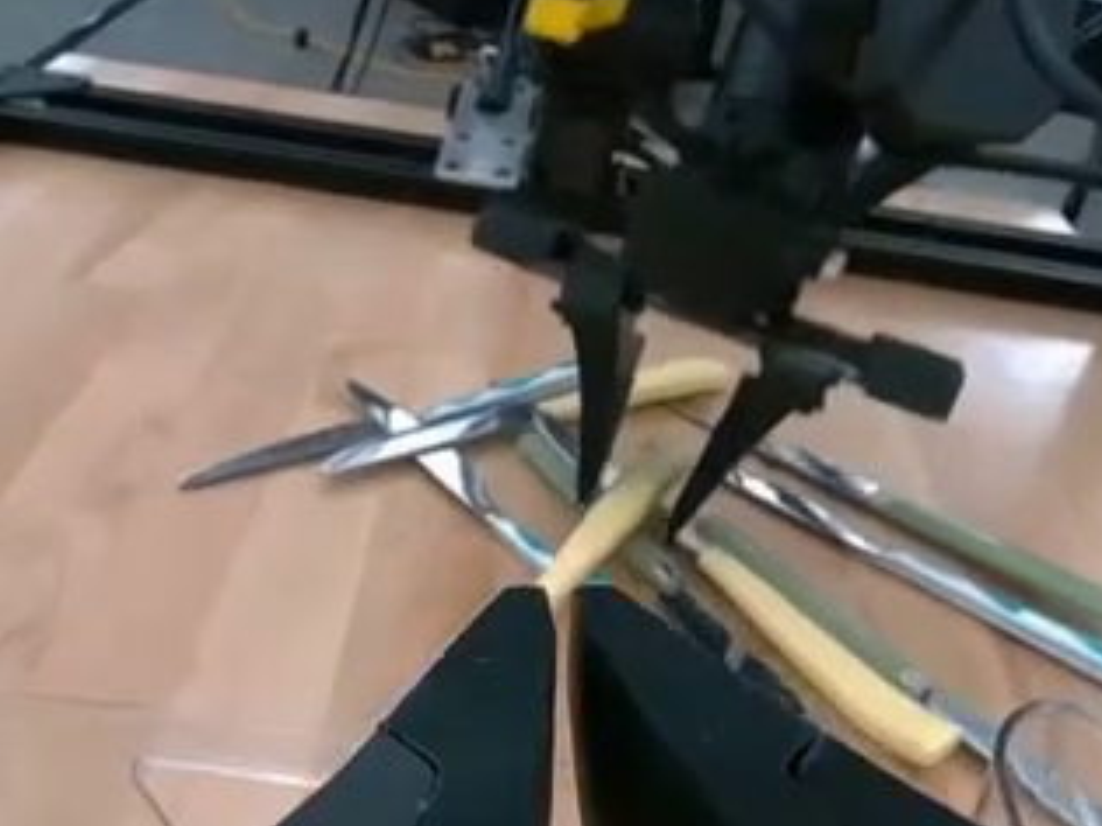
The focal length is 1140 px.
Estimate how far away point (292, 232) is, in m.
0.653
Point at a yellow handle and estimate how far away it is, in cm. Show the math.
Pixel: (914, 733)
Endpoints: (697, 565), (943, 756)
Apparent size = sqrt((943 - 697)**2 + (756 - 565)**2) = 311 px
Physical size ~ 10.8 cm
Depth = focal length * physical size / apparent size = 1140 * 10.8 / 311 = 39.6 cm
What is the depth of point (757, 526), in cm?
47.0
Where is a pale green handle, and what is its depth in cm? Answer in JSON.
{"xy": [1047, 582], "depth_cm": 44.8}
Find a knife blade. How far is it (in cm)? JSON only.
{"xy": [316, 446], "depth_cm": 47.8}
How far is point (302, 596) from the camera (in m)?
0.404
